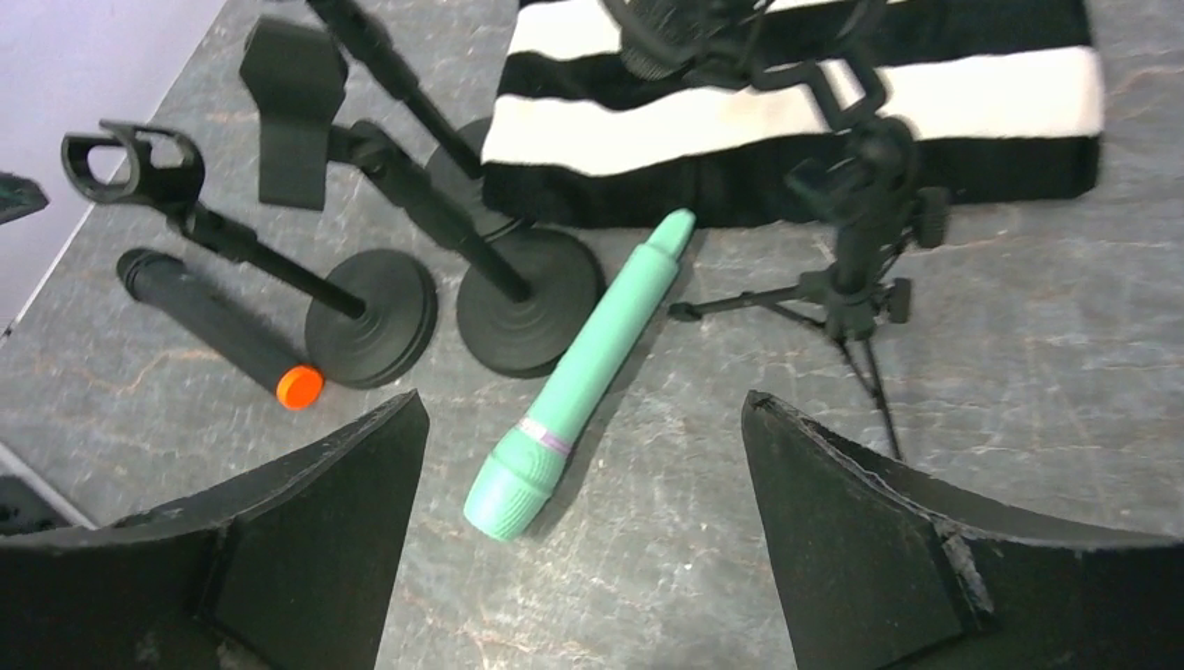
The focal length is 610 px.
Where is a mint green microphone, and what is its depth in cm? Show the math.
Location: (520, 473)
Edges: (482, 529), (693, 229)
Apparent span = sqrt((693 - 482)^2 + (529 - 229)^2) = 367 px
Actual span: about 22.5 cm
Distance = focal length * actual span / apparent span = 610 * 22.5 / 367 = 37.4 cm
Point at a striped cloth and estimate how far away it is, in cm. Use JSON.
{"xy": [615, 147], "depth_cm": 41.4}
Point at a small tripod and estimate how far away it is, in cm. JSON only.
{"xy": [864, 198], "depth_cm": 18.9}
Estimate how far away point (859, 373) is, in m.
0.342
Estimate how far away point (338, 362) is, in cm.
44.6
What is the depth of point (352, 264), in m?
0.472
